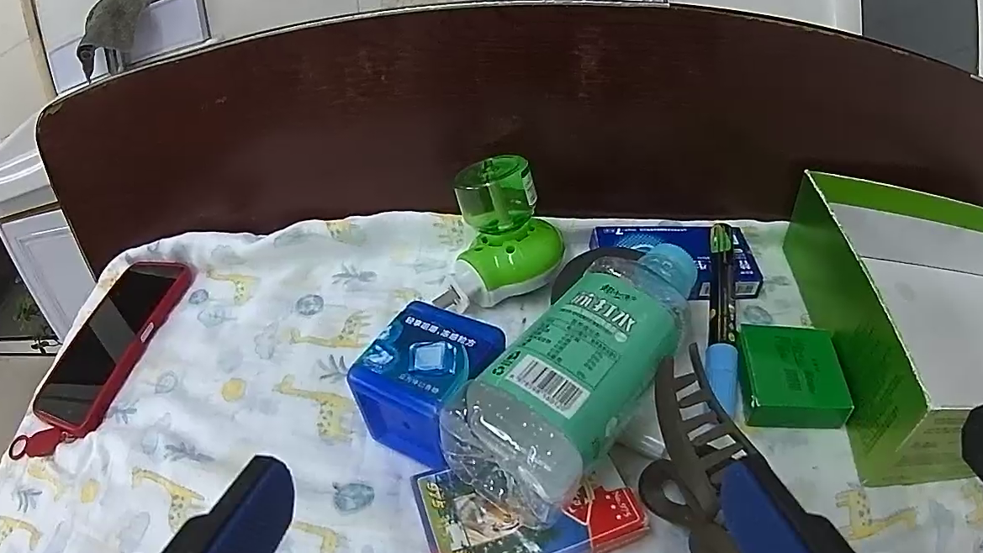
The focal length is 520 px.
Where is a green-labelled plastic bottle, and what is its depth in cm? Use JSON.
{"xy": [556, 399], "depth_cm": 17.4}
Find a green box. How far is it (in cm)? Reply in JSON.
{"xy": [795, 384], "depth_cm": 24.0}
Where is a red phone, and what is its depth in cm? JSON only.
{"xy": [89, 372], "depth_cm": 26.7}
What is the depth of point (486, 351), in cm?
22.1
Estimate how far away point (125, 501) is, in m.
0.209
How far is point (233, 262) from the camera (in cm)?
34.0
